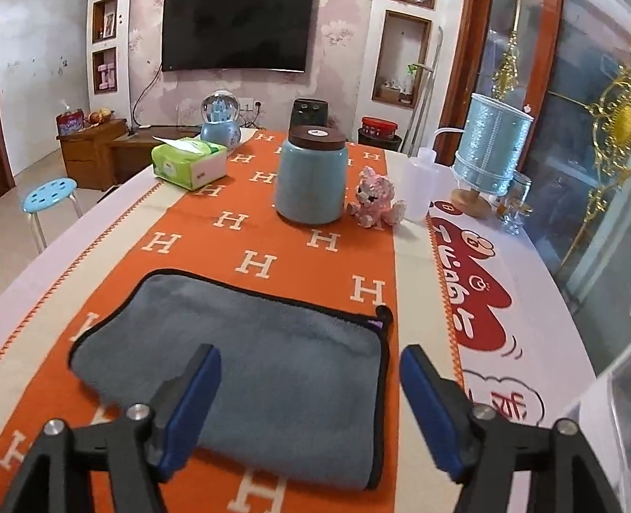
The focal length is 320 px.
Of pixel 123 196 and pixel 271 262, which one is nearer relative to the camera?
pixel 271 262

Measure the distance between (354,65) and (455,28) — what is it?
28.26 inches

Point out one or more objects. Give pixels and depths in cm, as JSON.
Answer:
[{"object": "orange H-patterned runner", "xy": [257, 200], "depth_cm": 54.5}]

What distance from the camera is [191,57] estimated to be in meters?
1.792

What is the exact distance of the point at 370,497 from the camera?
0.196 metres

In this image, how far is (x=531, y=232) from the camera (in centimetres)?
64.2

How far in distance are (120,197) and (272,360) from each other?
463mm

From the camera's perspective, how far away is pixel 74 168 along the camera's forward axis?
1925mm

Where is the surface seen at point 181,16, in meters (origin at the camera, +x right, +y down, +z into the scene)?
(-0.936, -1.717, 1.592)

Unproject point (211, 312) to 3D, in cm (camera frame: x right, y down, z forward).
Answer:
(-11.2, 6.0, 32.4)

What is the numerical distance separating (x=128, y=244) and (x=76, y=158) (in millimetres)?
2299

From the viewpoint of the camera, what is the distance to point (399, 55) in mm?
1674

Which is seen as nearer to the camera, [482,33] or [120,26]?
[482,33]

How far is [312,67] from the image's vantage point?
5.982 ft

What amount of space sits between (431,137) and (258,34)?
131.3cm

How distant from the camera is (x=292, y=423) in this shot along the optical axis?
228 mm

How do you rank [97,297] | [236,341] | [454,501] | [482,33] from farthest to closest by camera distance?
[482,33] > [97,297] > [236,341] > [454,501]

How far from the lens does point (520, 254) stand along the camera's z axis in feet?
1.733
